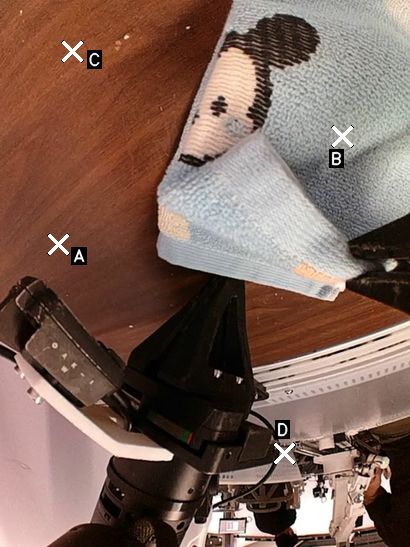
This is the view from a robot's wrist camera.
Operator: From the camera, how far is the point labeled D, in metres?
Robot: 0.652
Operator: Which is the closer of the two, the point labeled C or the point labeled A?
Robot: point labeled C
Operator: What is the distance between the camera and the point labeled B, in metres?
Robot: 0.089
